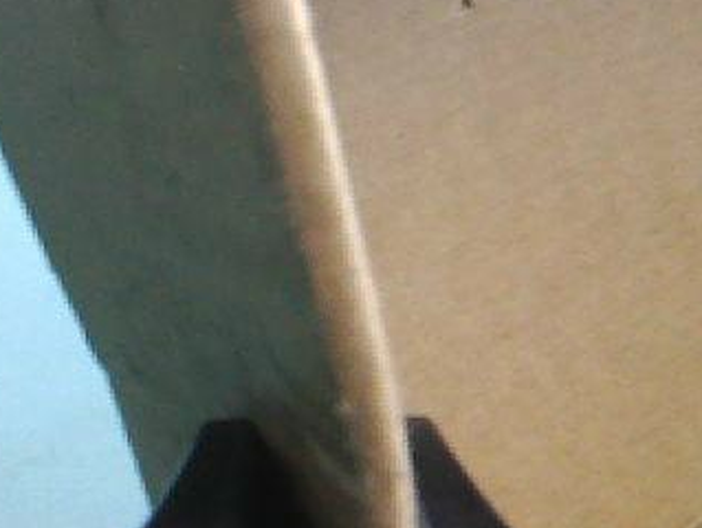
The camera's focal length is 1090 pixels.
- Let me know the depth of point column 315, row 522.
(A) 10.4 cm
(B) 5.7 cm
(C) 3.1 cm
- (A)
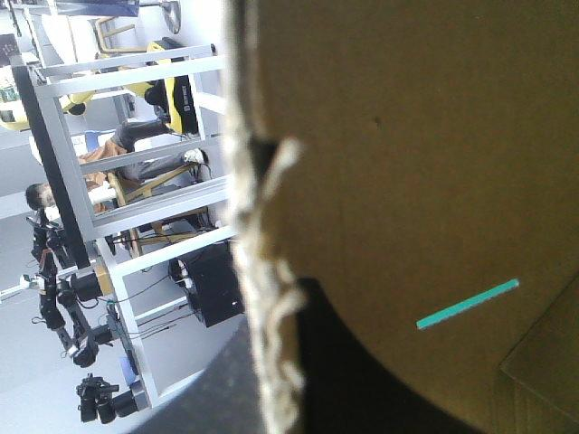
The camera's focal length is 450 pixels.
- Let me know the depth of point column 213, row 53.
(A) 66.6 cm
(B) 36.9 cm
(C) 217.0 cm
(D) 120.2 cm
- (C)
